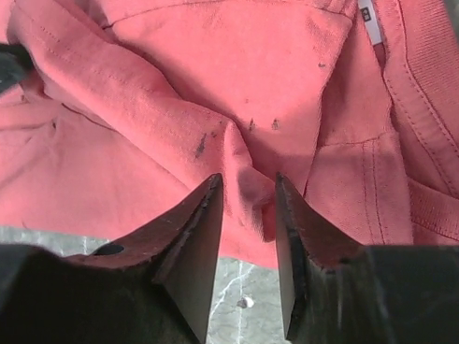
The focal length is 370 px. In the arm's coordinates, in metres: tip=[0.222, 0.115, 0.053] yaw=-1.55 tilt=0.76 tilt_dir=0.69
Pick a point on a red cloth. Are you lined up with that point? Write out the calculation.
Red cloth: pixel (198, 44)
Spot straight below the gripper: (279, 163)
Offset right in the picture ≈ -0.046 m
Offset up in the picture ≈ 0.052 m
Picture right, in the arm's axes = (cos(yaw), sin(yaw)) = (cos(-1.55), sin(-1.55)) = (0.021, -1.000)
Picture up, in the arm's axes = (-sin(yaw), cos(yaw)) = (1.000, 0.021)
Move = offset right × picture right + offset up × picture up = -0.046 × (0.021, -1.000) + 0.052 × (1.000, 0.021) = (0.051, 0.047) m
New position = tip + move = (0.222, 0.115) + (0.051, 0.047) = (0.273, 0.162) m
Length of the move = √(0.051² + 0.047²) = 0.069 m
Lined up (within 0.02 m)? 0.069 ≥ 0.02, so no
